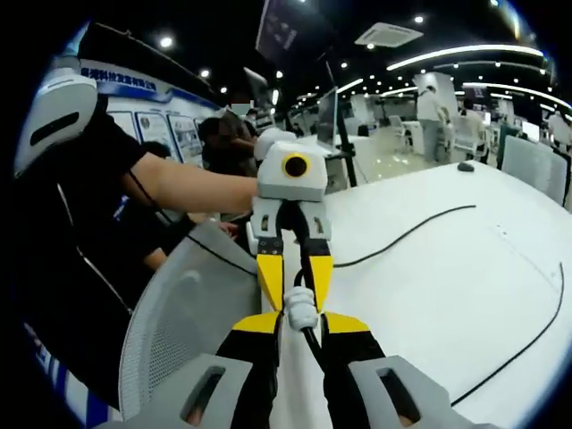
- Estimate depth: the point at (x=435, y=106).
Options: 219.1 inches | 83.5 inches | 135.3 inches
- 83.5 inches
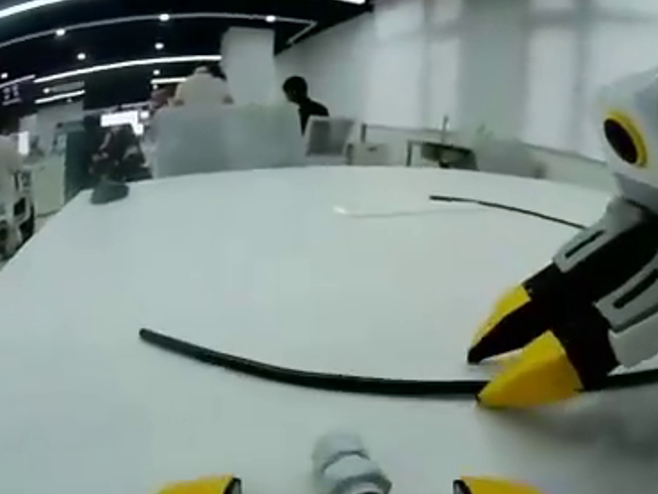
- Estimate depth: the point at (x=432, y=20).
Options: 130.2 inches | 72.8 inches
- 130.2 inches
